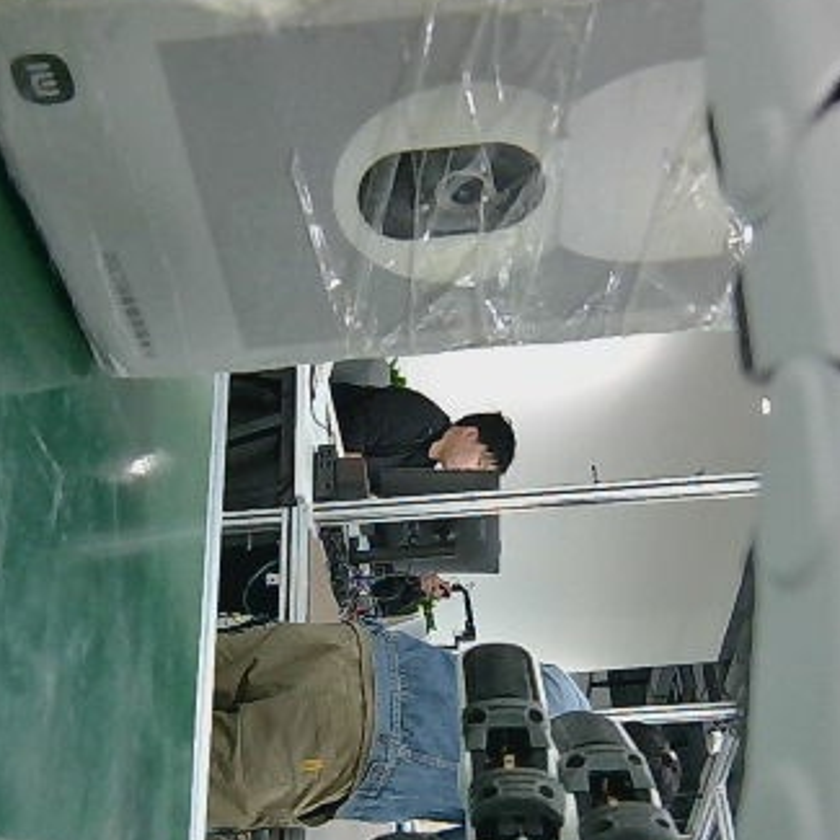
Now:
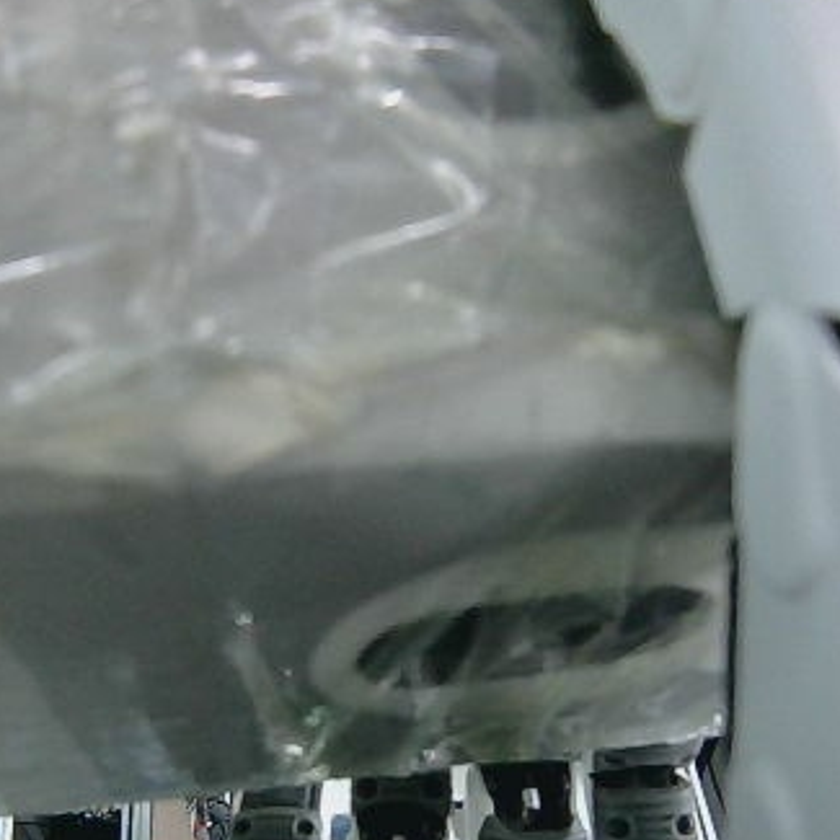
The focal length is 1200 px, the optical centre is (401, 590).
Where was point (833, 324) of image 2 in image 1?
moved
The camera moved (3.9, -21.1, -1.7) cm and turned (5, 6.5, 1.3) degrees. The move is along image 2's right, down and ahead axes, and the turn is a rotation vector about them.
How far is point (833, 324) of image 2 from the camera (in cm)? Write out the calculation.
Match in image 1: it moved, so can't triangulate
Depth ≈ 10.8 cm
